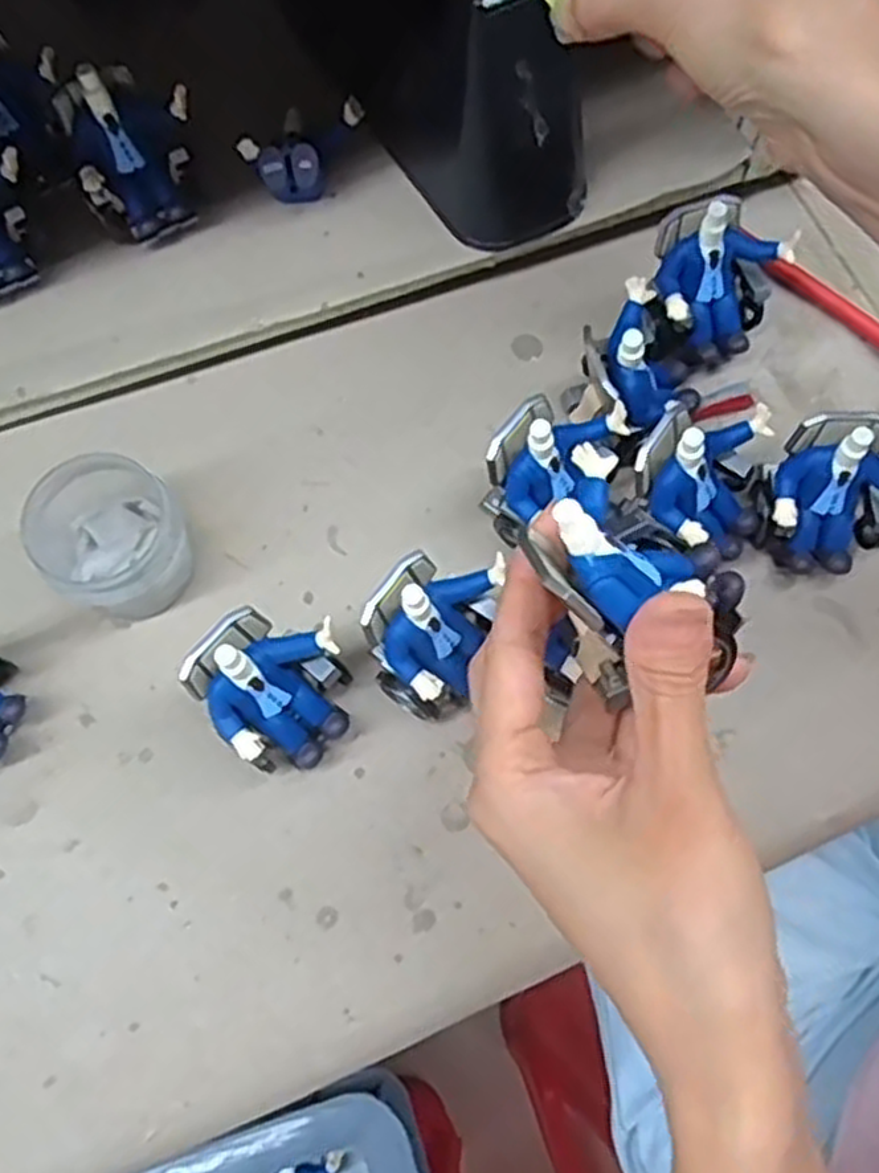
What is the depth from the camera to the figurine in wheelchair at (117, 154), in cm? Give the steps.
Edges: (123, 66), (123, 242)
True size across the view ~ 7.1 cm
Size in pixels = 242 - 66 = 176 px
Focal length ~ 930 px
Distance = focal length * true size / size in pixels = 930 * 7.1 / 176 = 37.5 cm
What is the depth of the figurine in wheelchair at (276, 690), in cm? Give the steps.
Edges: (178, 680), (352, 680)
True size across the view ~ 6.1 cm
Size in pixels = 352 - 178 = 174 px
Distance = focal length * true size / size in pixels = 930 * 6.1 / 174 = 32.6 cm
